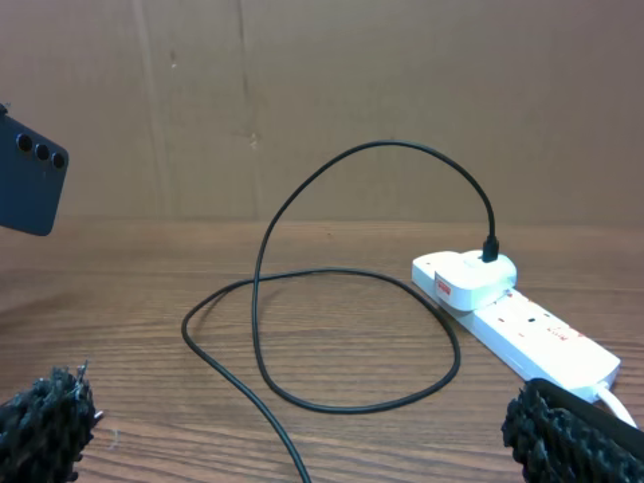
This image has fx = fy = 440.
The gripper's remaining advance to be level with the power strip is 19.7 cm.
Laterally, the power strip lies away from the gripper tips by 17.9 cm right.
